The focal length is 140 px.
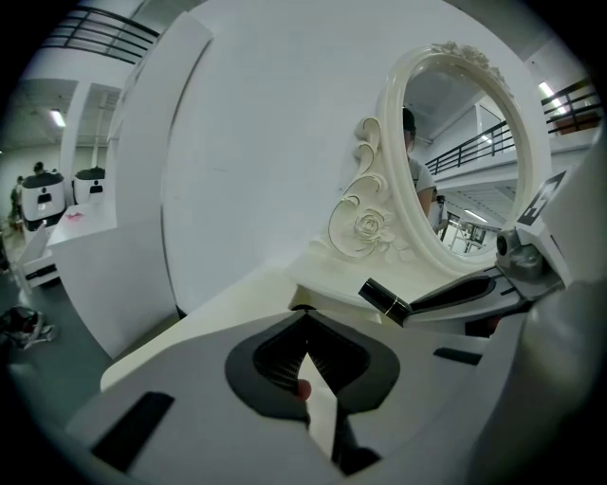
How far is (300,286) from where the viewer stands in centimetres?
22.7

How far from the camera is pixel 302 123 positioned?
0.990ft

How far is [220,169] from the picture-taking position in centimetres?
40.2

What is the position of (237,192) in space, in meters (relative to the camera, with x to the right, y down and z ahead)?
(-0.206, -0.150, 0.401)

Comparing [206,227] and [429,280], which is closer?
[429,280]

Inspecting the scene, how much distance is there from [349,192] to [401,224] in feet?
0.423

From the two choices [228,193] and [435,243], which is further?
[228,193]

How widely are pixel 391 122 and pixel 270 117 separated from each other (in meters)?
0.306

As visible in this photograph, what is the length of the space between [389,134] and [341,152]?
0.368ft

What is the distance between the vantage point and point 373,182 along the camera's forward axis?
26.0cm

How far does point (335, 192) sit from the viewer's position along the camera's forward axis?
324 mm

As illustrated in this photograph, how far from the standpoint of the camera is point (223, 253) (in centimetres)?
47.2

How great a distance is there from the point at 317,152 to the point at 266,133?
159 millimetres

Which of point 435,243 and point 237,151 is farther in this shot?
point 237,151

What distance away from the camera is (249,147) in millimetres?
357

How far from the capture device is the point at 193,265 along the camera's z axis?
55.8 cm

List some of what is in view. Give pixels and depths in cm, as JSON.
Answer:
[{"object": "held lipstick", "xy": [382, 297], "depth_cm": 13.6}]

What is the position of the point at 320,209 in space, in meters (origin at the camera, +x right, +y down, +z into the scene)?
(0.037, -0.078, 0.342)
